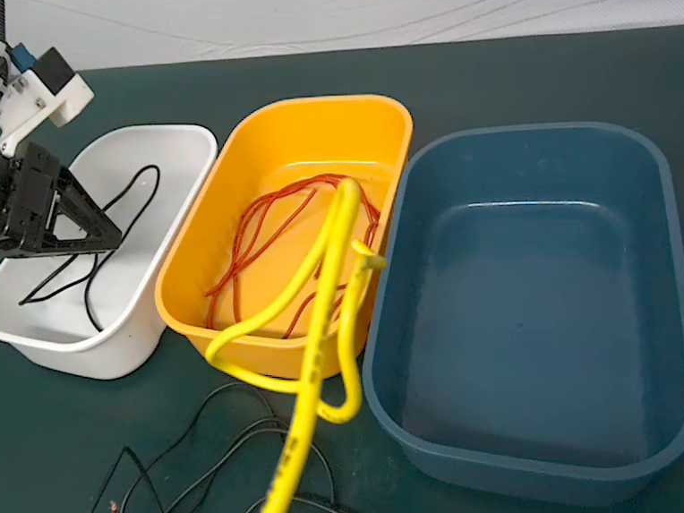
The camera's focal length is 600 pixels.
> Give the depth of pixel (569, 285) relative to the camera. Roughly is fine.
The camera is 45 cm from pixel (569, 285).
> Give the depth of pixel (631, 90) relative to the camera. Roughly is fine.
The camera is 57 cm from pixel (631, 90).
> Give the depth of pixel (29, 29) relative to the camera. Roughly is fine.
The camera is 84 cm from pixel (29, 29).
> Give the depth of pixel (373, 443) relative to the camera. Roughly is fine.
The camera is 40 cm from pixel (373, 443).
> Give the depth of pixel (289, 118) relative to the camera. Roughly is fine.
The camera is 56 cm from pixel (289, 118).
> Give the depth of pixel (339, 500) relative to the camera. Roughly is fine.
The camera is 38 cm from pixel (339, 500).
